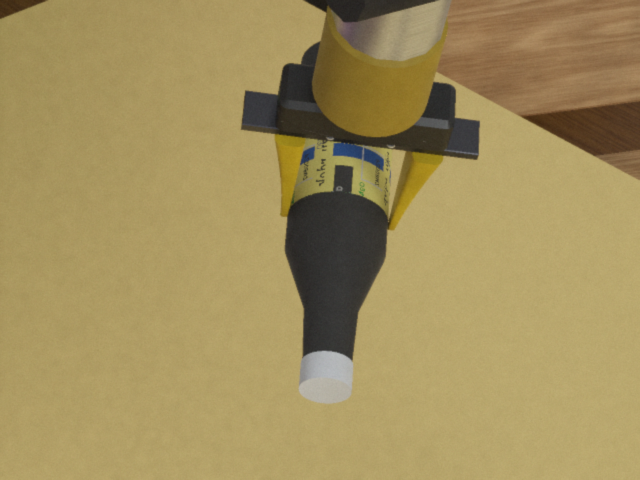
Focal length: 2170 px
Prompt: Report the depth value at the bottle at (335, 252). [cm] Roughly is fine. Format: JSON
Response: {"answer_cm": 125}

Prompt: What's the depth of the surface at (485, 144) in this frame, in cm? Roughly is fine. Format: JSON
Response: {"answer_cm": 174}

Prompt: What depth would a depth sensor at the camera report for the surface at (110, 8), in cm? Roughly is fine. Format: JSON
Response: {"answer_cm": 197}

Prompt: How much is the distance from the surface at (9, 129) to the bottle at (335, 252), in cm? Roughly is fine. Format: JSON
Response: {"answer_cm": 62}

